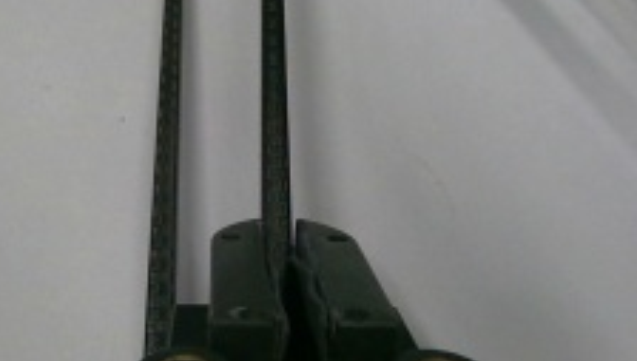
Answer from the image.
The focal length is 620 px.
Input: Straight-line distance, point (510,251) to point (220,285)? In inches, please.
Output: 2.8
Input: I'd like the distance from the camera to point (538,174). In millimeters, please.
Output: 141
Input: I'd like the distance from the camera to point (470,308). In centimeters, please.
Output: 12.5
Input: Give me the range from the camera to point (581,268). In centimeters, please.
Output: 13.0
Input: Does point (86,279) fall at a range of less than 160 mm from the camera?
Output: Yes
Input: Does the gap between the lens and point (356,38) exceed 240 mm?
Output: No
